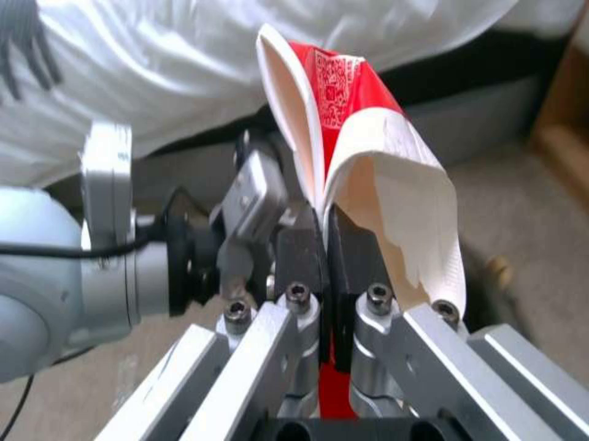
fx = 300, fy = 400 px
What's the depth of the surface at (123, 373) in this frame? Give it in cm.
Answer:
74.6 centimetres
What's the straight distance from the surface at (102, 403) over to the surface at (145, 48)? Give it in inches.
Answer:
24.7 inches
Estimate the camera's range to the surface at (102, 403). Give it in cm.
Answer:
71.4 centimetres
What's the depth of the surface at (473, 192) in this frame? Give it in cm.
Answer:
84.6 centimetres
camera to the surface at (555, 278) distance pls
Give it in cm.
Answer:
68.9 centimetres
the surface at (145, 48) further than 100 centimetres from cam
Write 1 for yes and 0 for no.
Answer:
0
